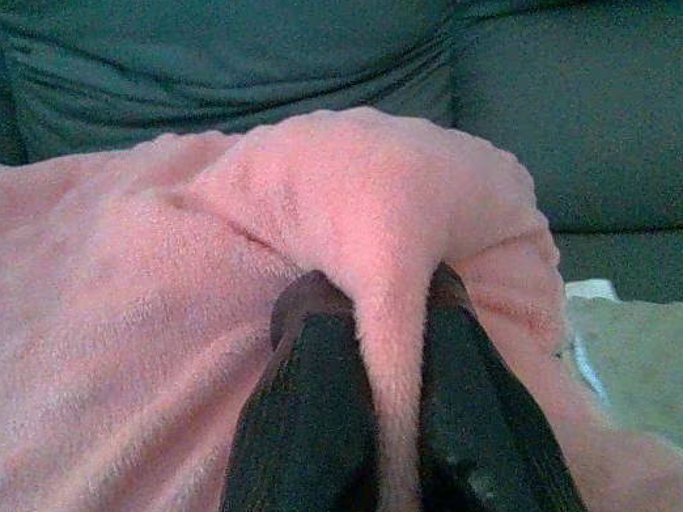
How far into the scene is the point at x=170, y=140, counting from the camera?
Roughly 16.3 cm from the viewpoint.

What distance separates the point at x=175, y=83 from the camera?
It's about 51.6 cm away.

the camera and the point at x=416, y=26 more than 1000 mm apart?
No.

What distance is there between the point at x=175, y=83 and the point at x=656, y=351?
roughly 46.8 cm

